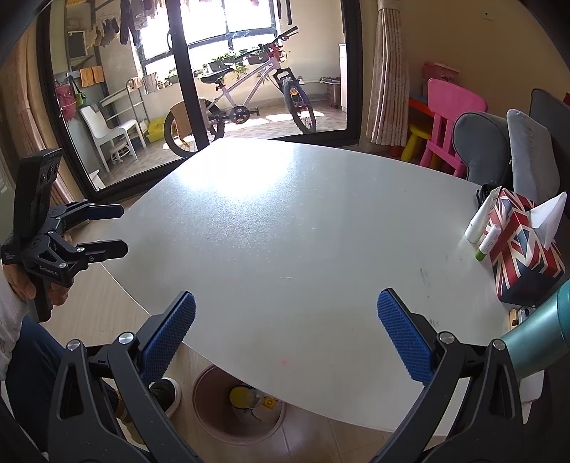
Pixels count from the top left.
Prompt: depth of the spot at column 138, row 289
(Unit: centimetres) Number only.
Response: 28.3

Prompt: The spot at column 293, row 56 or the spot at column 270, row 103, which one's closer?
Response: spot at column 293, row 56

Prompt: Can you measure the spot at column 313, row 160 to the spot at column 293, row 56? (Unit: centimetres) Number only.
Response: 247.8

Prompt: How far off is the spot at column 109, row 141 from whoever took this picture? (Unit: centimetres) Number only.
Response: 187.6

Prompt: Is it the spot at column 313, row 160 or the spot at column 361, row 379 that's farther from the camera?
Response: spot at column 313, row 160

